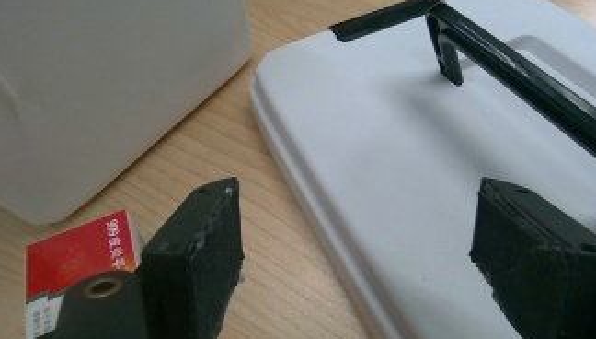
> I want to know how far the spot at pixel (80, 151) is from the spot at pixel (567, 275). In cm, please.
18.2
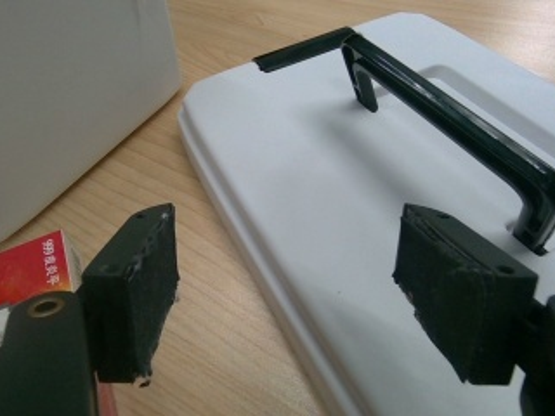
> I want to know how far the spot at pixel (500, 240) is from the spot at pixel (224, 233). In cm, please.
11.5
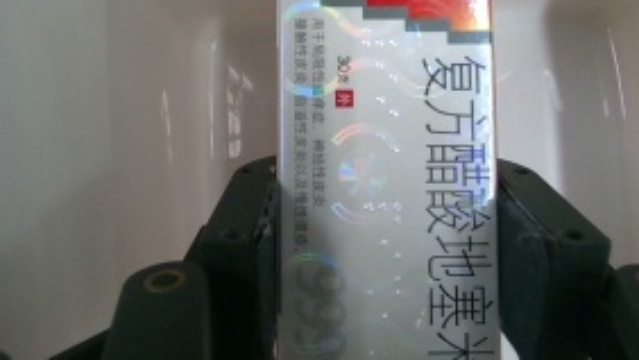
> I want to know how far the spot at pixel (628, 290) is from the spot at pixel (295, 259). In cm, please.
5.0
